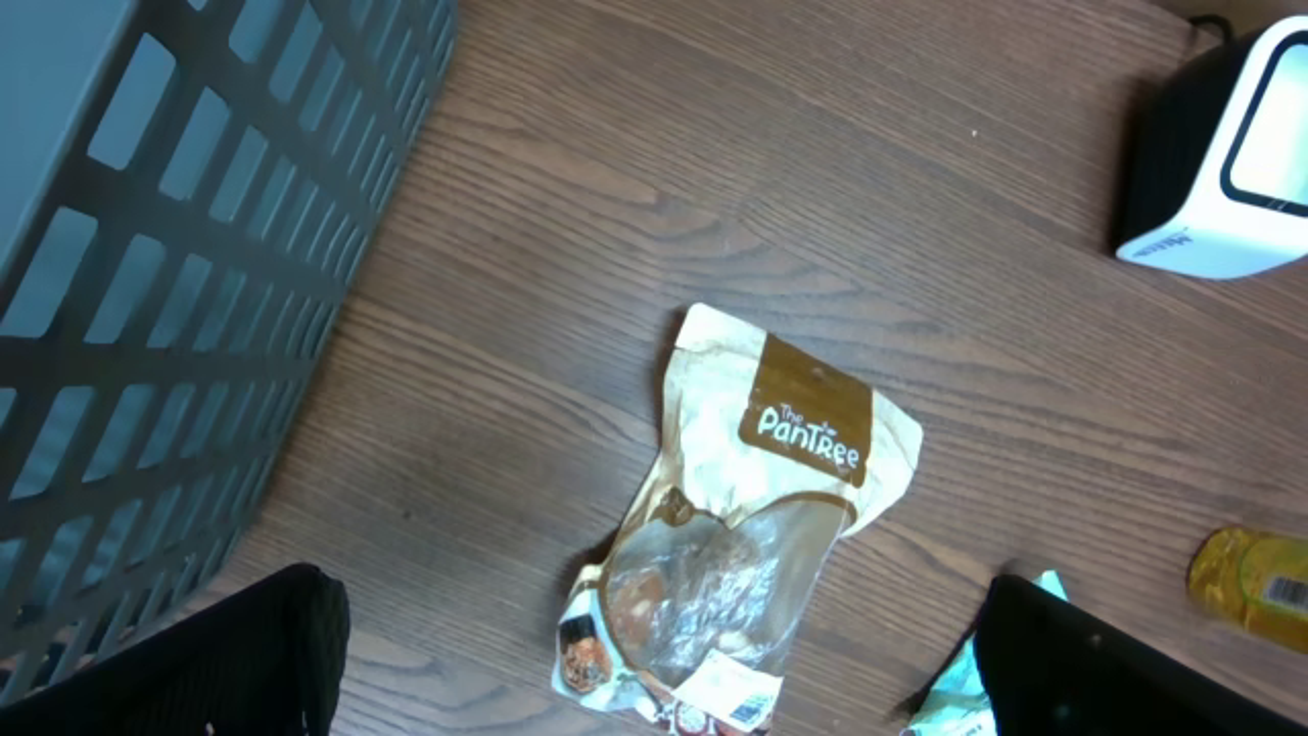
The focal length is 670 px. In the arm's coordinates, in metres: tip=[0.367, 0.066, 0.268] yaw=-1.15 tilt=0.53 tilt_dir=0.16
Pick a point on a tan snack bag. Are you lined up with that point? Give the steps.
Tan snack bag: at (761, 514)
Where the gripper would land: (579, 457)
Offset right in the picture ≈ 0.090 m
Offset up in the picture ≈ -0.026 m
Picture right, in the arm's axes = (cos(yaw), sin(yaw)) = (cos(-1.15), sin(-1.15)) = (0.408, -0.913)
Picture up, in the arm's axes = (-sin(yaw), cos(yaw)) = (0.913, 0.408)
Move = offset right × picture right + offset up × picture up = 0.090 × (0.408, -0.913) + (-0.026) × (0.913, 0.408) = (0.013, -0.093) m
New position = tip + move = (0.367, 0.066) + (0.013, -0.093) = (0.380, -0.027) m
Length of the move = √(0.013² + (-0.093)²) = 0.094 m
Lined up (within 0.02 m)? 0.094 ≥ 0.02, so no
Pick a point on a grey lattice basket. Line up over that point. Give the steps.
Grey lattice basket: at (187, 268)
Where the gripper would land: (579, 457)
Offset right in the picture ≈ -0.114 m
Offset up in the picture ≈ 0.064 m
Picture right, in the arm's axes = (cos(yaw), sin(yaw)) = (cos(-1.15), sin(-1.15)) = (0.408, -0.913)
Picture up, in the arm's axes = (-sin(yaw), cos(yaw)) = (0.913, 0.408)
Move = offset right × picture right + offset up × picture up = -0.114 × (0.408, -0.913) + 0.064 × (0.913, 0.408) = (0.012, 0.130) m
New position = tip + move = (0.367, 0.066) + (0.012, 0.130) = (0.379, 0.196) m
Length of the move = √(0.012² + 0.130²) = 0.131 m
Lined up before moving (within 0.02 m)? 0.131 ≥ 0.02, so no
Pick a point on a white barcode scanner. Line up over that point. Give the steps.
White barcode scanner: at (1227, 172)
Where the gripper would land: (579, 457)
Offset right in the picture ≈ 0.338 m
Offset up in the picture ≈ 0.155 m
Picture right, in the arm's axes = (cos(yaw), sin(yaw)) = (cos(-1.15), sin(-1.15)) = (0.408, -0.913)
Picture up, in the arm's axes = (-sin(yaw), cos(yaw)) = (0.913, 0.408)
Move = offset right × picture right + offset up × picture up = 0.338 × (0.408, -0.913) + 0.155 × (0.913, 0.408) = (0.279, -0.245) m
New position = tip + move = (0.367, 0.066) + (0.279, -0.245) = (0.646, -0.179) m
Length of the move = √(0.279² + (-0.245)²) = 0.371 m
Lined up before moving (within 0.02 m)? 0.371 ≥ 0.02, so no
